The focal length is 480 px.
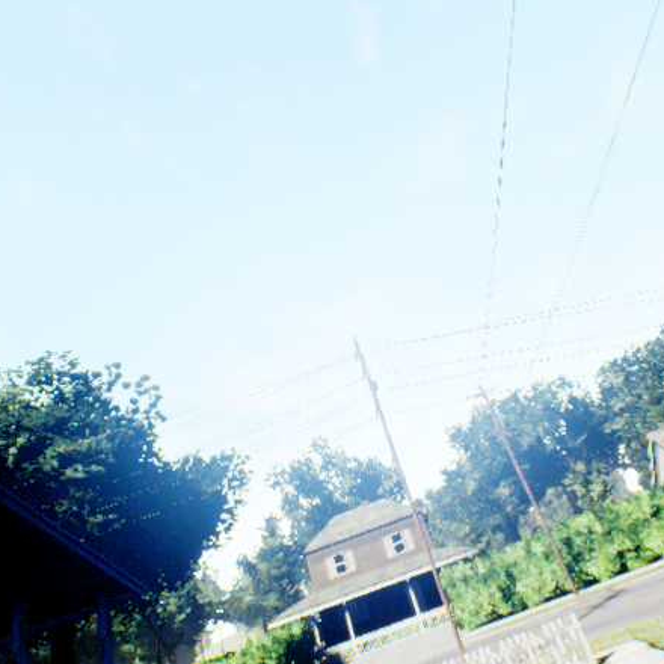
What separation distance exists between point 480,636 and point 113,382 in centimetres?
4823

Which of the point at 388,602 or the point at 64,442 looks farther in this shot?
the point at 64,442

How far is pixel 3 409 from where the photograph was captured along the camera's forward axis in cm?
5200

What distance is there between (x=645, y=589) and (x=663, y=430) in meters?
27.1

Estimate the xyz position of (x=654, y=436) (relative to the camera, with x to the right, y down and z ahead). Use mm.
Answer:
(28401, 9312, 40251)

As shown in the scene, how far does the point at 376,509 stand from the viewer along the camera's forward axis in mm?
42528

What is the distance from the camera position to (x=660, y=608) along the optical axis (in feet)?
48.9

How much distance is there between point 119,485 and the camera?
5081 cm

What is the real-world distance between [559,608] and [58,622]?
68.4 ft

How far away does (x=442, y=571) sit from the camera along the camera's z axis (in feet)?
88.8

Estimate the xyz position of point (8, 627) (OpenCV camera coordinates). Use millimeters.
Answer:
(-6899, 6383, 11091)

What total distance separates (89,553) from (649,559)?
27.9 metres

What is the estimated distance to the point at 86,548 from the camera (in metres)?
10.6

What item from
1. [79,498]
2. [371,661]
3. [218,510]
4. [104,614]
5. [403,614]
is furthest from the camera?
[218,510]

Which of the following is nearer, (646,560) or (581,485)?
(646,560)

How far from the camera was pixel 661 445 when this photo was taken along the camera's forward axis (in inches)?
1582

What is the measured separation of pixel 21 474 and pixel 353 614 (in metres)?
34.1

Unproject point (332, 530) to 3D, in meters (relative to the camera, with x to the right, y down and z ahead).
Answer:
(0.29, 17.23, 41.99)

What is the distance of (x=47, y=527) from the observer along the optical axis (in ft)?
32.4

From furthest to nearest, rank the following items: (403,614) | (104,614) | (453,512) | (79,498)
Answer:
(453,512) → (79,498) → (403,614) → (104,614)

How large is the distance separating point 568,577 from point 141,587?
21745 mm

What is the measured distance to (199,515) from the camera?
56601mm

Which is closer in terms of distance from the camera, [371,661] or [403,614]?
[371,661]
